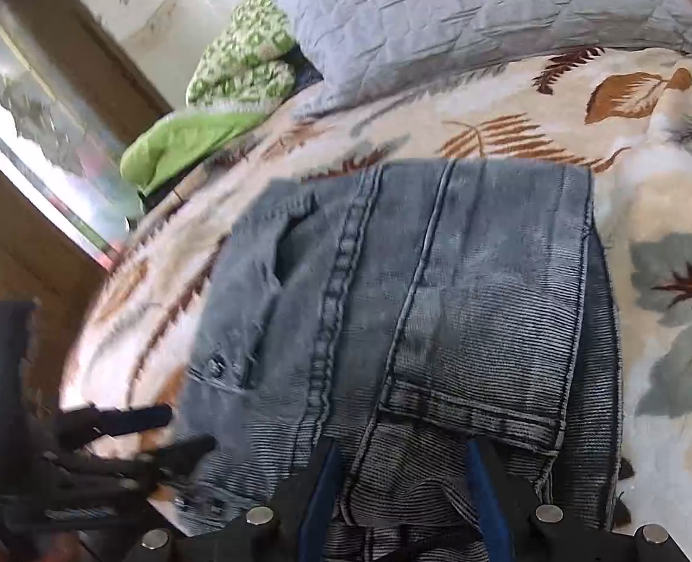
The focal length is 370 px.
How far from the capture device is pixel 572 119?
26.0cm

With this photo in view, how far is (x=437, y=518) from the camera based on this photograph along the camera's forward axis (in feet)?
0.312

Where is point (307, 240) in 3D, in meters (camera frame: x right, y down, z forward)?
(-0.020, -0.021, 0.187)

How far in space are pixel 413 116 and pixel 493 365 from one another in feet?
1.180

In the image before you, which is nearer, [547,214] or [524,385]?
[524,385]

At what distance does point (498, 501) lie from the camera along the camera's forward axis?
0.227 ft

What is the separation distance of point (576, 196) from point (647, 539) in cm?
14.6

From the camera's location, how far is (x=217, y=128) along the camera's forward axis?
0.670 metres

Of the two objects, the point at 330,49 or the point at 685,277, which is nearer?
the point at 685,277

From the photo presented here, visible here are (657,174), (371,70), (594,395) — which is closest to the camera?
(594,395)

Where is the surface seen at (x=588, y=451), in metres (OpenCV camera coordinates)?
(0.076, 0.052, 0.088)

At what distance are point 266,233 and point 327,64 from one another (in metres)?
0.432

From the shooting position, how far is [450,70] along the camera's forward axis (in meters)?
0.434

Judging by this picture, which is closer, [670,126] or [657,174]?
[657,174]

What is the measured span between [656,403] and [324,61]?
1.990ft

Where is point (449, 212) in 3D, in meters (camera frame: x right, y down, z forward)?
(0.045, -0.032, 0.158)

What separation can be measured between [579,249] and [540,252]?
0.018 meters

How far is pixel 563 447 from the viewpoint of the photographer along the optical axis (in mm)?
93

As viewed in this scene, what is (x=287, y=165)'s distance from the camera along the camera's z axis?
1.557 ft

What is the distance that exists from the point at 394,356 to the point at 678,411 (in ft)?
0.390

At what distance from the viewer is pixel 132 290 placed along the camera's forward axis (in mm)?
509

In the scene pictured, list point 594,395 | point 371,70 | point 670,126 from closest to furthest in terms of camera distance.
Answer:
point 594,395
point 670,126
point 371,70

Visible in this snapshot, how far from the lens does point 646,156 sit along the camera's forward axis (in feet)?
0.496
